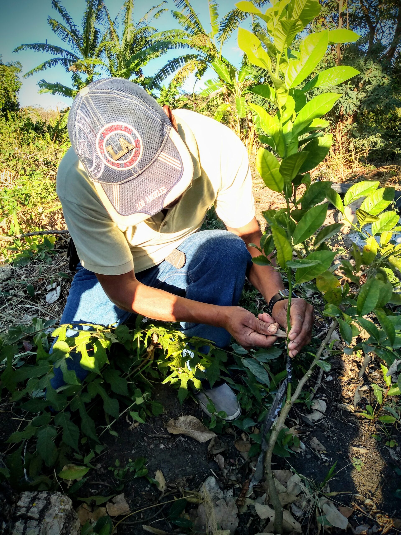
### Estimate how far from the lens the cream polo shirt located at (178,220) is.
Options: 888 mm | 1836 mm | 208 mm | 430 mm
888 mm

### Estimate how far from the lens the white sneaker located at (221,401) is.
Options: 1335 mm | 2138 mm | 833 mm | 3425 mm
833 mm

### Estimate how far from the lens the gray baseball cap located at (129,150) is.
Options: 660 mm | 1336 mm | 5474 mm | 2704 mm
660 mm

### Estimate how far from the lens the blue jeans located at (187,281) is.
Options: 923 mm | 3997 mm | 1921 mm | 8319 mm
923 mm

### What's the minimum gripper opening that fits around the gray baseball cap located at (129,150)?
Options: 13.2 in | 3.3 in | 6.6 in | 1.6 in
6.6 in

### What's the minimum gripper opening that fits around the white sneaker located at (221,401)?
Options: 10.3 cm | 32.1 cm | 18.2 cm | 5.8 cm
10.3 cm

